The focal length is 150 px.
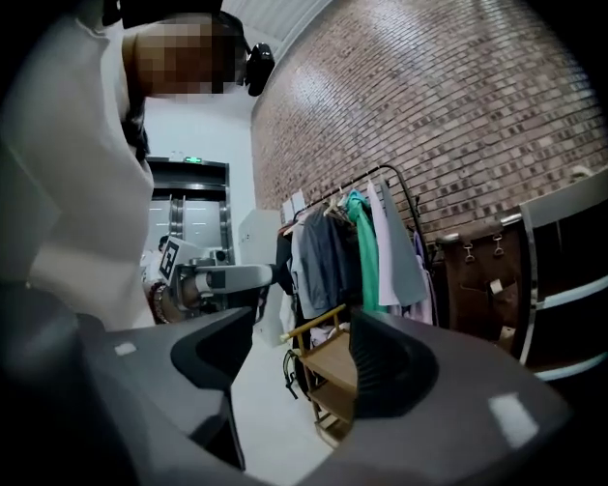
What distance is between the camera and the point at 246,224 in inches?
83.10

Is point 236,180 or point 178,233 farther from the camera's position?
point 236,180

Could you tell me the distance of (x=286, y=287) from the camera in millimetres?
1229

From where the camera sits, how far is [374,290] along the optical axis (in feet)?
2.039

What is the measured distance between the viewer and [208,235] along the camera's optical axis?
2338mm

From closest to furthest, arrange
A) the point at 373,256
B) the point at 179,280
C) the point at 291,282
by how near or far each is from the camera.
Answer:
the point at 179,280, the point at 373,256, the point at 291,282

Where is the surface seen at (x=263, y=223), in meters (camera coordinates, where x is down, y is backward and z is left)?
(-0.263, -1.932, 0.552)

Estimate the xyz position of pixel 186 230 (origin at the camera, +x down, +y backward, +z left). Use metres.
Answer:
(-0.210, -2.111, 2.036)

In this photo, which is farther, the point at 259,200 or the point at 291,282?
the point at 259,200

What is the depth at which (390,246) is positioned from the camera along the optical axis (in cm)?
54.1

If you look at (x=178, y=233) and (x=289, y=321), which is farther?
(x=178, y=233)

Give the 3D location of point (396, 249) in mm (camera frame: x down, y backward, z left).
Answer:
(27, -512, -359)

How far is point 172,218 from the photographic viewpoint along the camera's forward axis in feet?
6.509

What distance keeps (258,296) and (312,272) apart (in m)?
0.718

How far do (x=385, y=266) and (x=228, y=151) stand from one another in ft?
11.428

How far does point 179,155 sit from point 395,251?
3579 millimetres

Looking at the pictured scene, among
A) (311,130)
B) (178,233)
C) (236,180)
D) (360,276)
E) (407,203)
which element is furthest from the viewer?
(236,180)

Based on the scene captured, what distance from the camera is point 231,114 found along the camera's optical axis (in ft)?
8.858

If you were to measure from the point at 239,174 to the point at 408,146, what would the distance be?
2.920 meters

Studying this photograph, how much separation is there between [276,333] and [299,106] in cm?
305.2

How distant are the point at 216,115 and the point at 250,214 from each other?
119.25 inches

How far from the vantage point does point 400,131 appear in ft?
2.469

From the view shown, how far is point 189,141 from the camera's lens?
2.151 m
